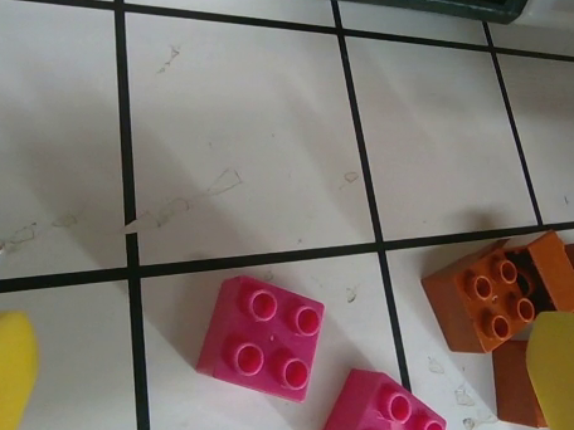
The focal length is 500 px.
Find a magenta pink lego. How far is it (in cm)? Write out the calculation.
Position in the image: (259, 343)
Endpoints: (211, 321), (314, 351)
Size in the image = sqrt((314 - 211)**2 + (351 - 321)**2) = 107 px
Actual size ~ 3.5 cm
Distance from the camera = focal length * actual size / size in the image = 500 * 3.5 / 107 = 16.4 cm
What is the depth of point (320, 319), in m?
0.161
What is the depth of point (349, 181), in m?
0.209
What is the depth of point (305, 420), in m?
0.172
